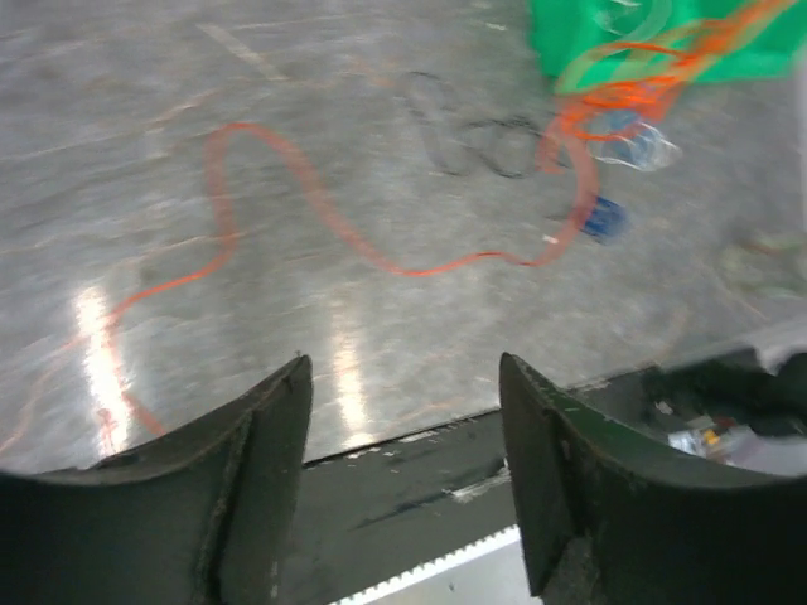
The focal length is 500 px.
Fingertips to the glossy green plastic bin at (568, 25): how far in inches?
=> 15.8
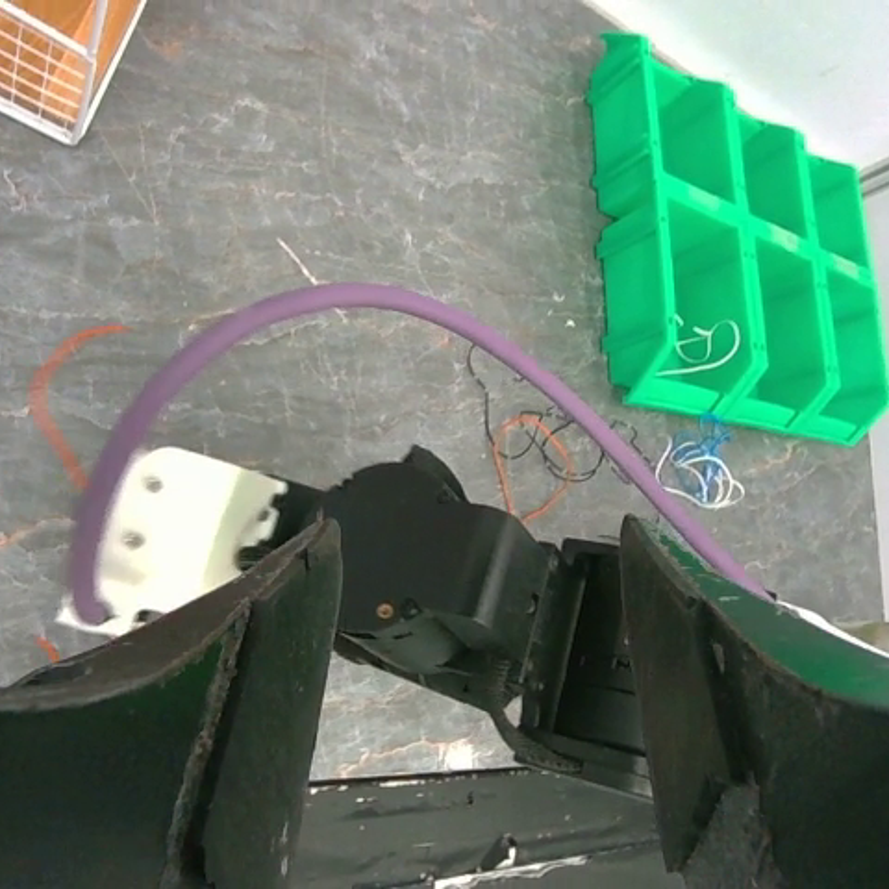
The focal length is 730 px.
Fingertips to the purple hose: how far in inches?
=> 6.2
